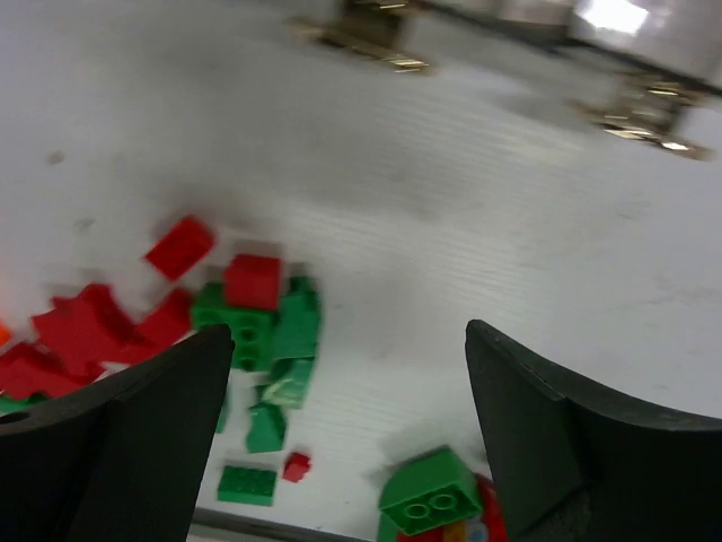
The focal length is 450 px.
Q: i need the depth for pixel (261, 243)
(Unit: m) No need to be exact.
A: Roughly 0.18m.
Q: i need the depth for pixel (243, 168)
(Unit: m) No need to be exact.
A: Roughly 0.17m.
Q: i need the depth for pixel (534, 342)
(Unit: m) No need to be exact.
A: Roughly 0.21m.
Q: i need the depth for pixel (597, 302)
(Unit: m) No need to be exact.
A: Roughly 0.20m.
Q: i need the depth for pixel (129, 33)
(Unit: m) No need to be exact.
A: Roughly 0.14m.
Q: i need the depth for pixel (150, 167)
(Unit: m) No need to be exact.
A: Roughly 0.17m.
